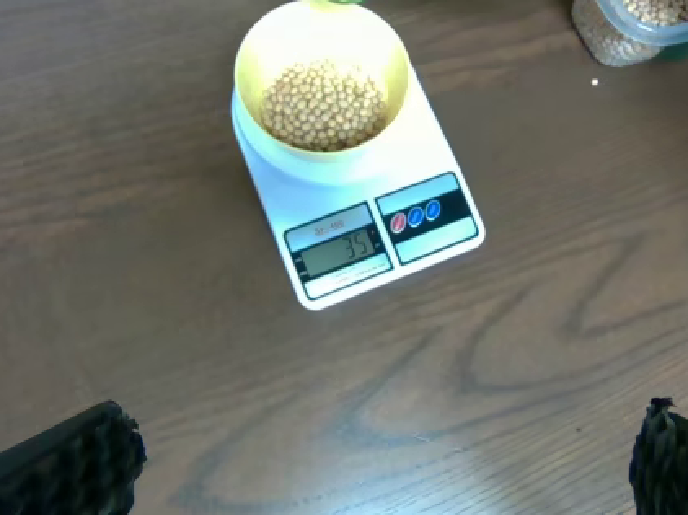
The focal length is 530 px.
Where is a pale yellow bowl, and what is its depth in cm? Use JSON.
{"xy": [310, 31], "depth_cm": 38.1}
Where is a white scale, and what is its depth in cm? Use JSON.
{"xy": [364, 228], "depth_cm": 39.7}
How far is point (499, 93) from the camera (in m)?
0.461
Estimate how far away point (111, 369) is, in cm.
37.1
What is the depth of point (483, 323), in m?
0.407
